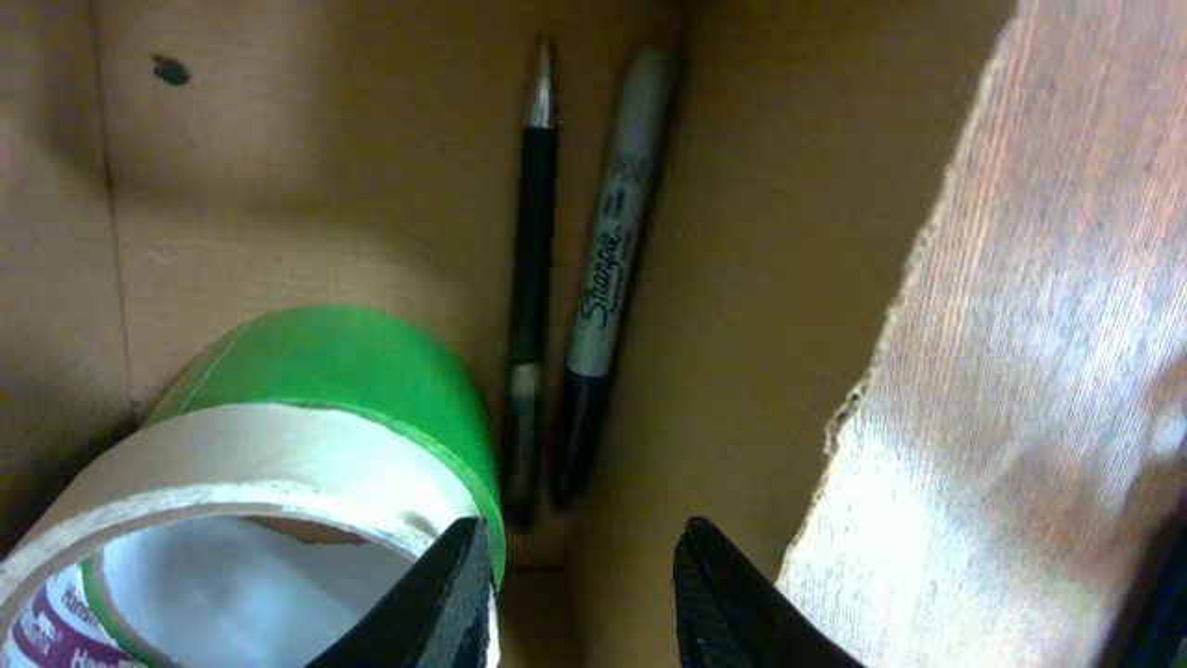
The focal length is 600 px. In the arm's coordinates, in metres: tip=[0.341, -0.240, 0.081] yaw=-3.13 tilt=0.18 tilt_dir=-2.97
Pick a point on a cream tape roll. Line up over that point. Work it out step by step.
Cream tape roll: at (221, 472)
Going straight down, the gripper lands at: (540, 330)
Gap right in the picture ≈ -0.057 m
Gap up in the picture ≈ 0.011 m (as if seen from straight overhead; perspective puts the point's pixel below the landing spot)
Picture right, in the arm's axes = (cos(yaw), sin(yaw)) = (cos(-3.13), sin(-3.13)) = (-1.000, -0.012)
Picture up, in the arm's axes = (-sin(yaw), cos(yaw)) = (0.012, -1.000)
Move = gap right * picture right + gap up * picture up = -0.057 * (-1.000, -0.012) + 0.011 * (0.012, -1.000) = (0.057, -0.010) m
New position = tip + move = (0.341, -0.240) + (0.057, -0.010) = (0.398, -0.250) m
Distance to move = sqrt(0.057^2 + (-0.010)^2) = 0.058 m
Lined up before moving (within 0.02 m)? 0.058 >= 0.02, so no
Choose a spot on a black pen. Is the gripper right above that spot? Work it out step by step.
Black pen: at (533, 242)
Going straight down, the gripper lands at: (540, 330)
Gap right in the picture ≈ -0.001 m
Gap up in the picture ≈ 0.026 m
Picture right, in the arm's axes = (cos(yaw), sin(yaw)) = (cos(-3.13), sin(-3.13)) = (-1.000, -0.012)
Picture up, in the arm's axes = (-sin(yaw), cos(yaw)) = (0.012, -1.000)
Move = gap right * picture right + gap up * picture up = -0.001 * (-1.000, -0.012) + 0.026 * (0.012, -1.000) = (0.001, -0.026) m
New position = tip + move = (0.341, -0.240) + (0.001, -0.026) = (0.342, -0.266) m
Distance to move = sqrt(0.001^2 + (-0.026)^2) = 0.026 m
Lined up (within 0.02 m)? 0.026 >= 0.02, so no
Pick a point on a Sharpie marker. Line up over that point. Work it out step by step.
Sharpie marker: at (609, 260)
Going straight down, the gripper lands at: (540, 330)
Gap right in the picture ≈ 0.020 m
Gap up in the picture ≈ 0.020 m
Picture right, in the arm's axes = (cos(yaw), sin(yaw)) = (cos(-3.13), sin(-3.13)) = (-1.000, -0.012)
Picture up, in the arm's axes = (-sin(yaw), cos(yaw)) = (0.012, -1.000)
Move = gap right * picture right + gap up * picture up = 0.020 * (-1.000, -0.012) + 0.020 * (0.012, -1.000) = (-0.020, -0.020) m
New position = tip + move = (0.341, -0.240) + (-0.020, -0.020) = (0.321, -0.260) m
Distance to move = sqrt((-0.020)^2 + (-0.020)^2) = 0.028 m
Lined up before moving (within 0.02 m)? 0.028 >= 0.02, so no
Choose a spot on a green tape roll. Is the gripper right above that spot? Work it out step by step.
Green tape roll: at (371, 379)
Going straight down, the gripper lands at: (540, 330)
Gap right in the picture ≈ -0.040 m
Gap up in the picture ≈ 0.006 m (as if seen from straight overhead; perspective puts the point's pixel below the landing spot)
Picture right, in the arm's axes = (cos(yaw), sin(yaw)) = (cos(-3.13), sin(-3.13)) = (-1.000, -0.012)
Picture up, in the arm's axes = (-sin(yaw), cos(yaw)) = (0.012, -1.000)
Move = gap right * picture right + gap up * picture up = -0.040 * (-1.000, -0.012) + 0.006 * (0.012, -1.000) = (0.040, -0.006) m
New position = tip + move = (0.341, -0.240) + (0.040, -0.006) = (0.381, -0.246) m
Distance to move = sqrt(0.040^2 + (-0.006)^2) = 0.040 m
Lined up (within 0.02 m)? 0.040 >= 0.02, so no
